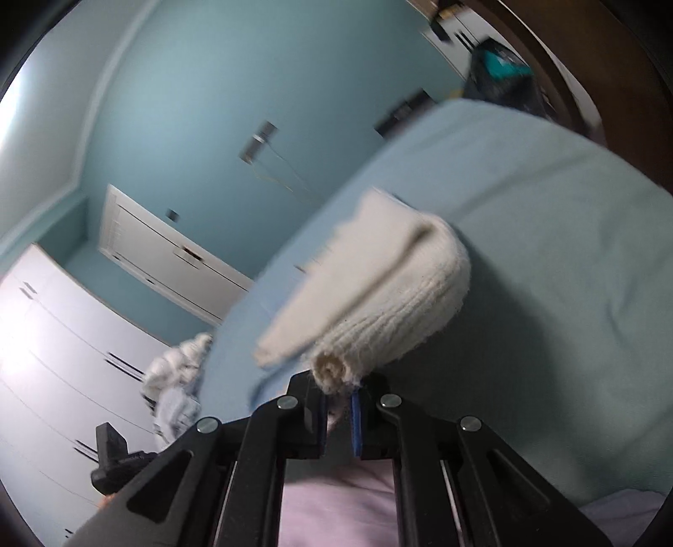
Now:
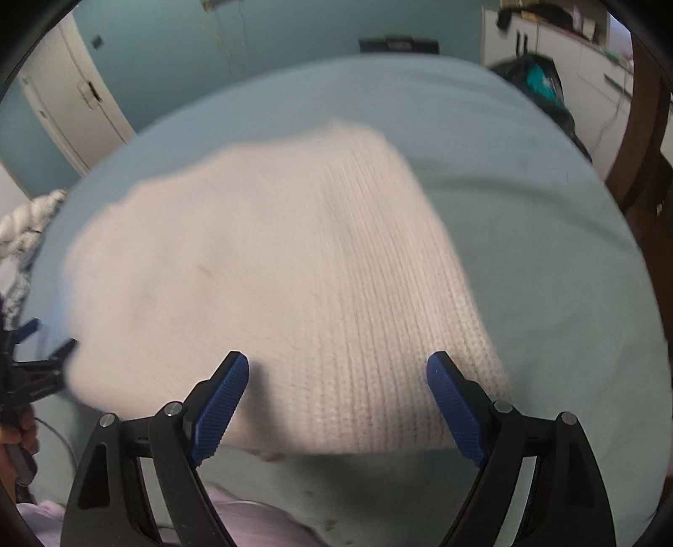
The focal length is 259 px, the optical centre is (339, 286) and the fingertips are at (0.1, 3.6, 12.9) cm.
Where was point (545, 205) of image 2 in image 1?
[516, 186]
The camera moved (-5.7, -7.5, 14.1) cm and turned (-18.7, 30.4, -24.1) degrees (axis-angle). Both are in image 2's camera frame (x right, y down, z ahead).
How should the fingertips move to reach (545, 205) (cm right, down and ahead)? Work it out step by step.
Match in image 1: (516, 186)
Lens distortion: large, but it mostly cancels out here
Corrected for the turn = (516, 186) rotated by (18.7, -30.4, 24.1) degrees = (408, 162)
Parallax in x = 408 - 545 = -137 px
Pixels from centre = 408 - 339 = 69 px
Depth = (focal length * move right - pixels from centre * move ahead) / parallax = (259 * (-5.7) - 69 * 14.1) / (-137) = (-1476.3 - 972.9) / (-137) = -2449.2 / (-137) = 17.9 cm
Right of the camera ~ 19.6 cm
Down from the camera ~ -7.7 cm
Offset = (right, down, depth) - fingertips = (19.6, -7.7, 17.9) - (0.1, 3.6, 12.9) = (19.5, -11.3, 5.0) cm
Between the fingers? no
